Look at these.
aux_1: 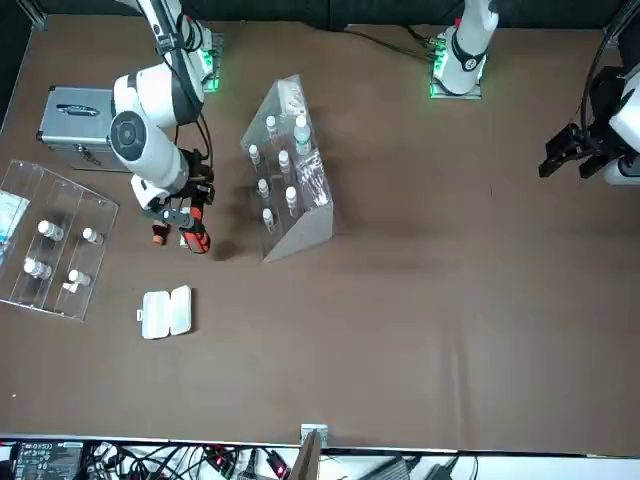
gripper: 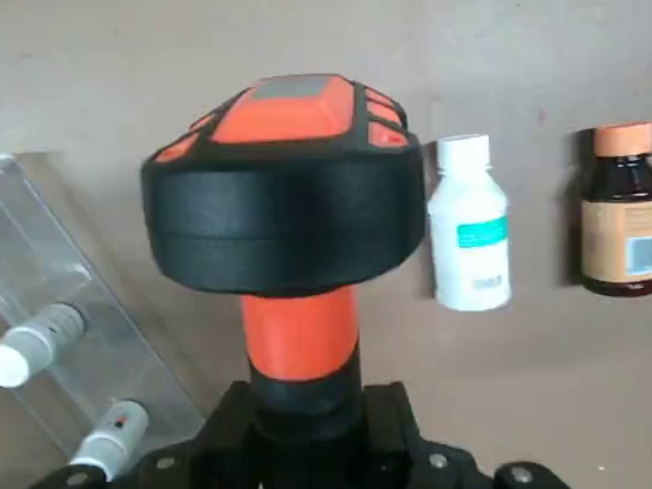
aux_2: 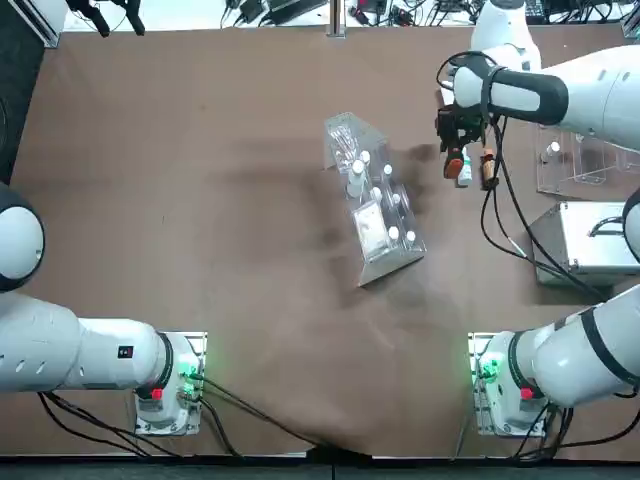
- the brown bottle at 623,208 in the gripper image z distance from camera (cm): 25
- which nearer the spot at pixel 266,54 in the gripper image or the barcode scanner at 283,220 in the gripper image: barcode scanner at 283,220 in the gripper image
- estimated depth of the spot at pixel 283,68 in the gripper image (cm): 27
